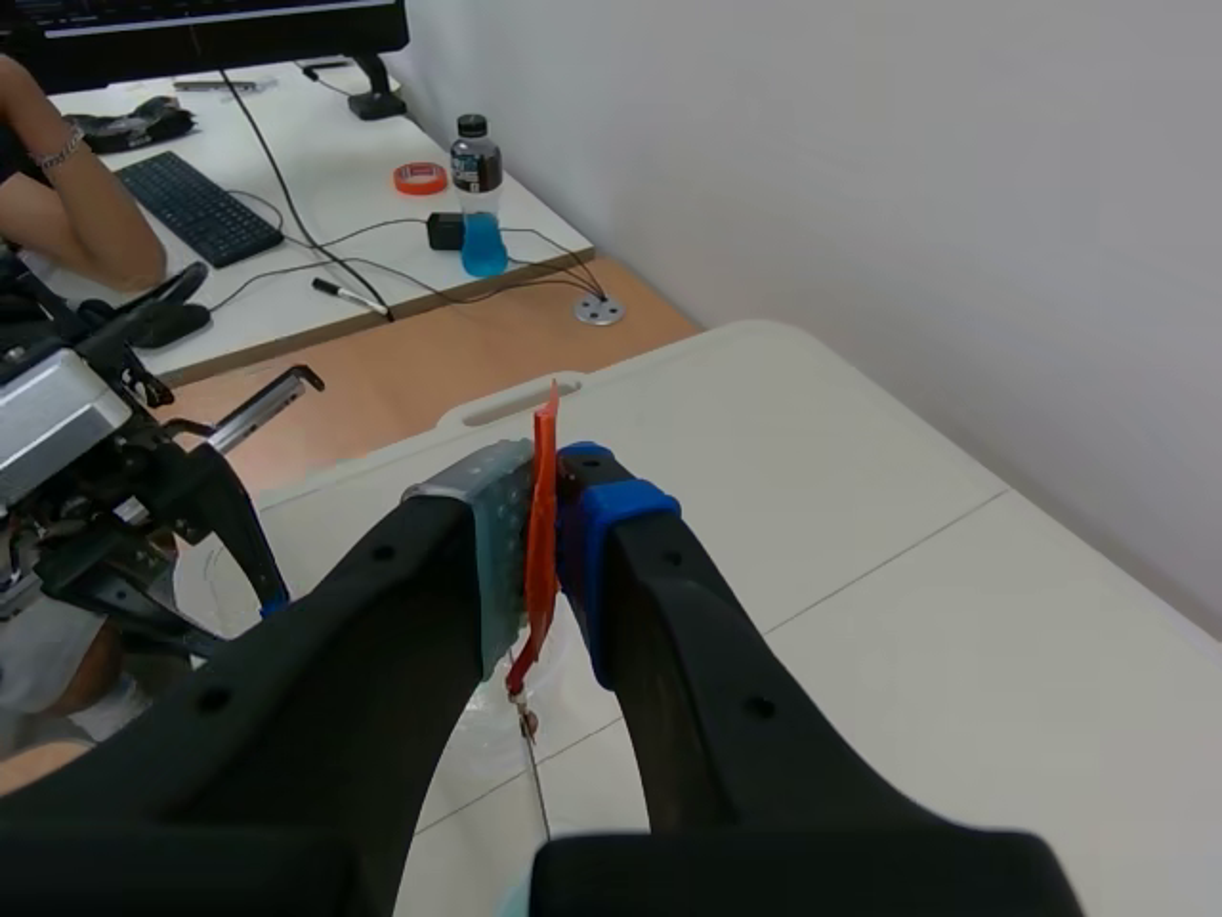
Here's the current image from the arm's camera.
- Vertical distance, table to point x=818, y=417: 0.0 centimetres
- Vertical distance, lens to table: 40.2 centimetres
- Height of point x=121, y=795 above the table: 34.5 centimetres
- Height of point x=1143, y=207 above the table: 16.9 centimetres
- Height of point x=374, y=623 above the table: 33.3 centimetres
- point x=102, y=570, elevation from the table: 18.4 centimetres
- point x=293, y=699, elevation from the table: 33.9 centimetres
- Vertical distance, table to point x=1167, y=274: 13.4 centimetres
